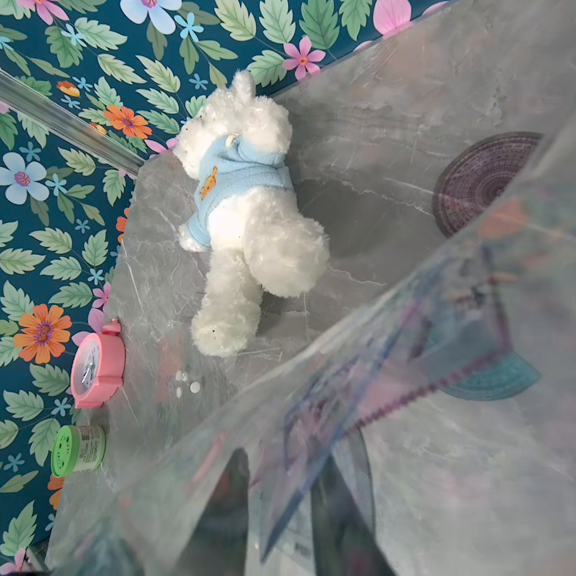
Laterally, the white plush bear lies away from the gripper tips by 2 millimeters to the left.
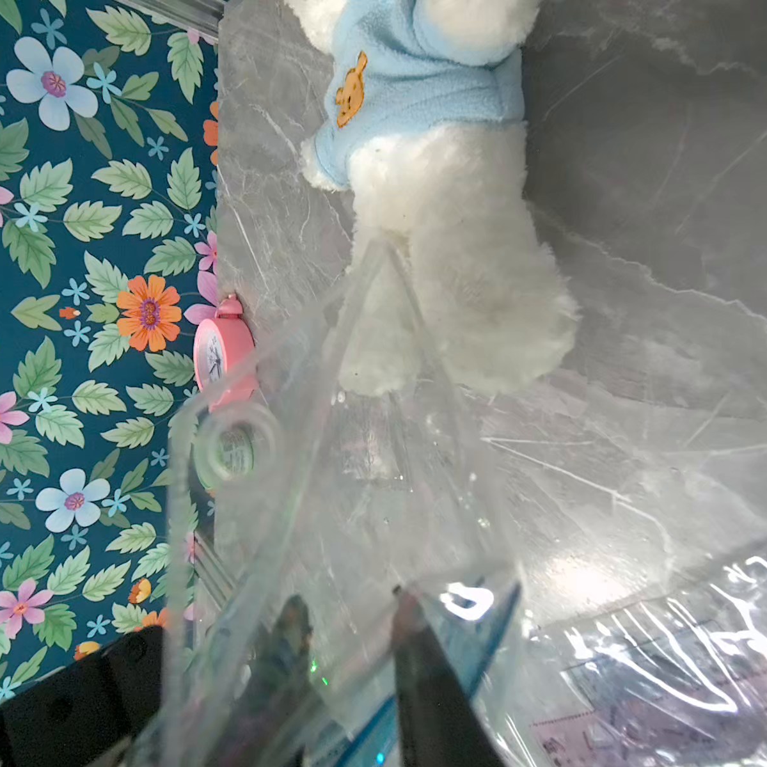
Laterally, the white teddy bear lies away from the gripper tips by 38 millimeters to the right.
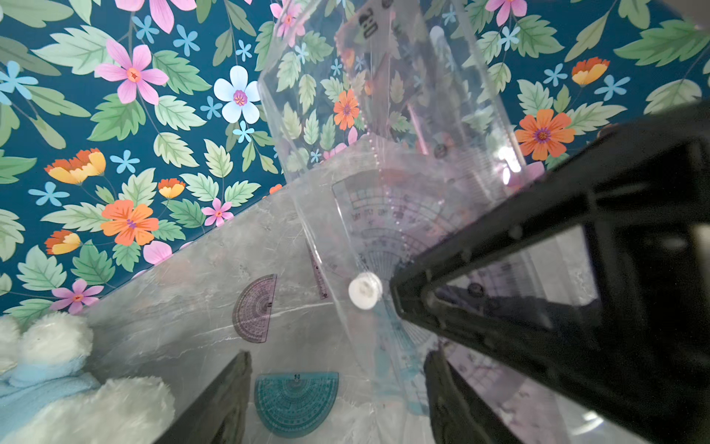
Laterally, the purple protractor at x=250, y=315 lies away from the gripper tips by 134 millimeters to the left.
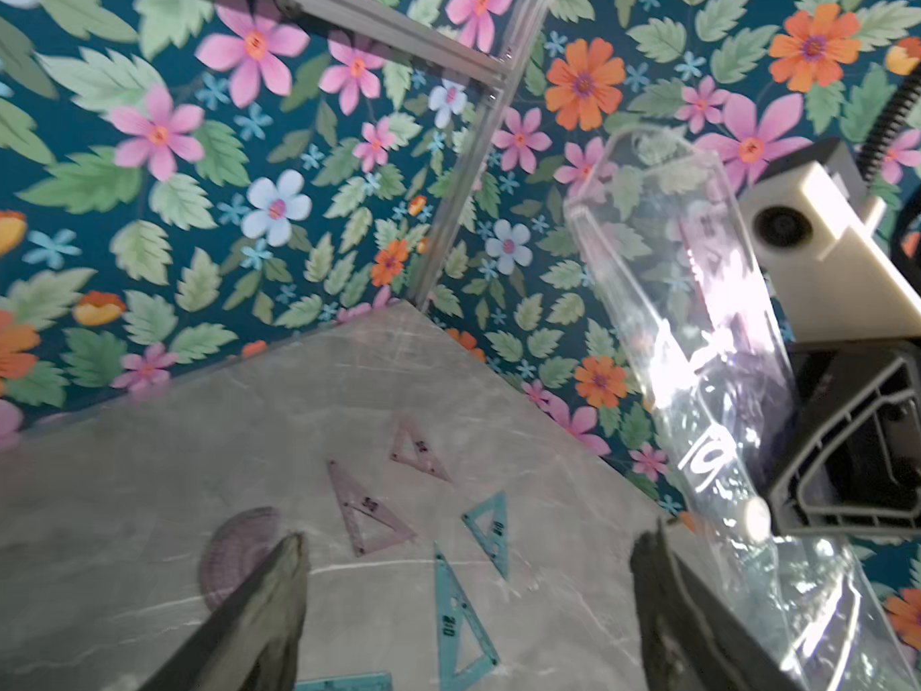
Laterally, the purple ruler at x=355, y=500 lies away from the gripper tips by 132 millimeters to the left.
